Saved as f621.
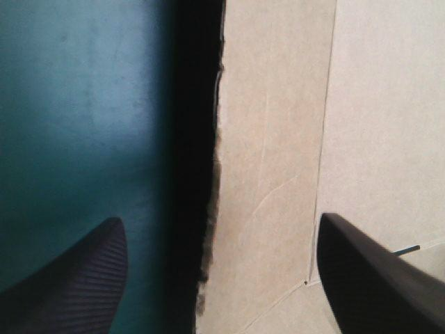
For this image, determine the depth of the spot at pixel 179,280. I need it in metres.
0.17
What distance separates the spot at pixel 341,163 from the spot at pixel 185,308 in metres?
0.13
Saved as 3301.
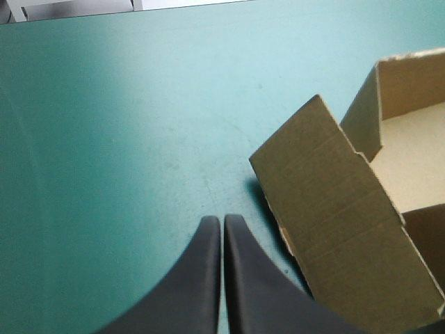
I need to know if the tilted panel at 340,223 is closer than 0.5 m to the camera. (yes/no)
Yes.
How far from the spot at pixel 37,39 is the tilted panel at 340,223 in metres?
0.48
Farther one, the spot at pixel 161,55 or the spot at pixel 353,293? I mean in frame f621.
spot at pixel 161,55
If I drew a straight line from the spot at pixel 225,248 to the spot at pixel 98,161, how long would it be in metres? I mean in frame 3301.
0.30
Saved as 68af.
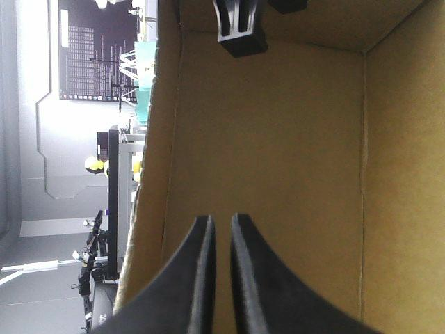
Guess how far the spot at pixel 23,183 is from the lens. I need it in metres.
4.51
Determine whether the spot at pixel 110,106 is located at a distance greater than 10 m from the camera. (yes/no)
No.
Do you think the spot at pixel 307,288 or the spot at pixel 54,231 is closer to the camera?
spot at pixel 307,288
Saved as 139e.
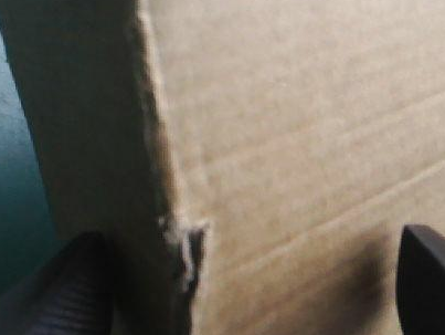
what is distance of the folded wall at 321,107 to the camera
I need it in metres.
0.11
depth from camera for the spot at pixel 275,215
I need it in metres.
0.11
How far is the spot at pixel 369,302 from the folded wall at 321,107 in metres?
0.05
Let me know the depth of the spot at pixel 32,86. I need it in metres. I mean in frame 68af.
4.45
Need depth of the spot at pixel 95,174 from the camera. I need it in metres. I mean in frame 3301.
0.36
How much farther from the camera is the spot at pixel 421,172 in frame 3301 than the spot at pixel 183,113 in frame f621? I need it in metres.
0.21
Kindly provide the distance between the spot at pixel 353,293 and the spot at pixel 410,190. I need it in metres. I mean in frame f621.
0.20
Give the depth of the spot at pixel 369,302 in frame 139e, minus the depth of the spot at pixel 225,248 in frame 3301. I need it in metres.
0.03
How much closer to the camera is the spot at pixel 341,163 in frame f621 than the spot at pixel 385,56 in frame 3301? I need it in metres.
0.28
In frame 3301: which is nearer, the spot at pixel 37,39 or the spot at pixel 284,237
spot at pixel 284,237
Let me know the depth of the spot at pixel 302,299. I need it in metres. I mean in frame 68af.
0.07
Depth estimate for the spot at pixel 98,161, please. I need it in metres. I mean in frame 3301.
0.37
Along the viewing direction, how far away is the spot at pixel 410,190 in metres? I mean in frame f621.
0.26
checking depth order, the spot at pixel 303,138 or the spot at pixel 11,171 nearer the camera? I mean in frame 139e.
spot at pixel 303,138
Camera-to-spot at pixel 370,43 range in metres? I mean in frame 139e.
0.12
